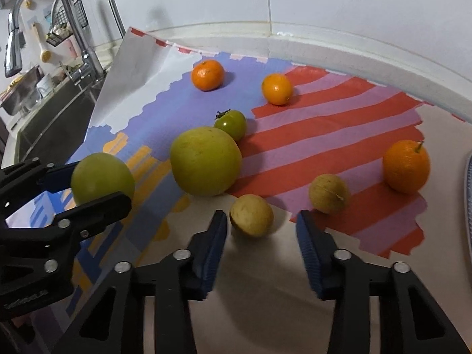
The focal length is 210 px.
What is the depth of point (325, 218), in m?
0.13
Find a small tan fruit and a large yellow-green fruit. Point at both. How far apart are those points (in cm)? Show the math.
Small tan fruit: pixel (330, 195), depth ≈ 11.9 cm
Large yellow-green fruit: pixel (205, 156), depth ≈ 12.0 cm
Gap in the image plane ≈ 7.8 cm
Depth gap = 12.0 − 11.9 = 0.1 cm
Straight-line distance = √(gap in the image plane² + depth gap²) = √(7.8² + 0.1²) = 7.8 cm
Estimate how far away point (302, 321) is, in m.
0.09
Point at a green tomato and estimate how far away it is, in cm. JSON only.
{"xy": [231, 121], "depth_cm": 16.6}
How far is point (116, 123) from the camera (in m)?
0.23
